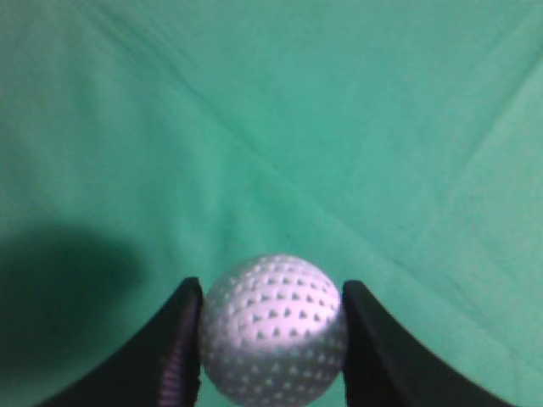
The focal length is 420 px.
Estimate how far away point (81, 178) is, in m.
0.243
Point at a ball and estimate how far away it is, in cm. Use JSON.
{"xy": [272, 330], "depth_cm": 9.6}
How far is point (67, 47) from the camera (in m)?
0.247
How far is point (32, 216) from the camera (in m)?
0.242
